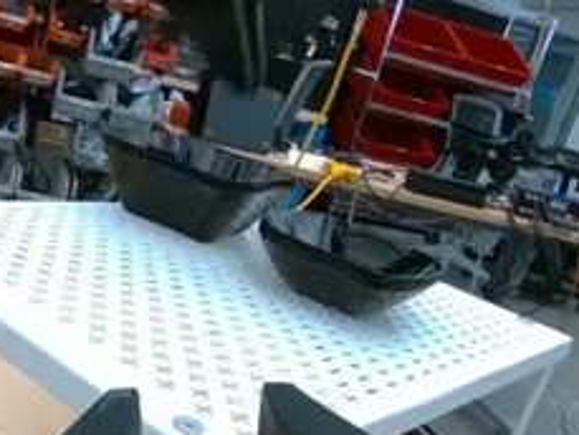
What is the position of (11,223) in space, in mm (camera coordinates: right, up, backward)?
(-130, -2, -365)

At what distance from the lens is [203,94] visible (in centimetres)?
250.2

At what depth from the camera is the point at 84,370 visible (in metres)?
0.243

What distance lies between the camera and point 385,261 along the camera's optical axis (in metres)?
0.417

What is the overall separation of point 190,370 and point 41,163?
2400mm

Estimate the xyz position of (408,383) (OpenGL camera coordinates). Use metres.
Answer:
(0.044, -0.065, -0.329)

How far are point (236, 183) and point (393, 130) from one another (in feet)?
10.790

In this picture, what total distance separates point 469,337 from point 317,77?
244.3 cm

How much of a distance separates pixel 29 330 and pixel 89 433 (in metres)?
0.185

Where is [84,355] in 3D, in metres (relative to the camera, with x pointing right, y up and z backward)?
(-0.066, -0.044, -0.253)

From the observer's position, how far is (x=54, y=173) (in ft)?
8.348

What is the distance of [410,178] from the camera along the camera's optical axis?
2831 mm

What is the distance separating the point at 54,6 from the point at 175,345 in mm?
2237

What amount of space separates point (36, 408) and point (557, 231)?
2.682m

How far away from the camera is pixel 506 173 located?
11.027ft

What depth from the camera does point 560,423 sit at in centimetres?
341.4

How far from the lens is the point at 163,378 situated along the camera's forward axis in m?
0.257

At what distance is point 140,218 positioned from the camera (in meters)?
0.452
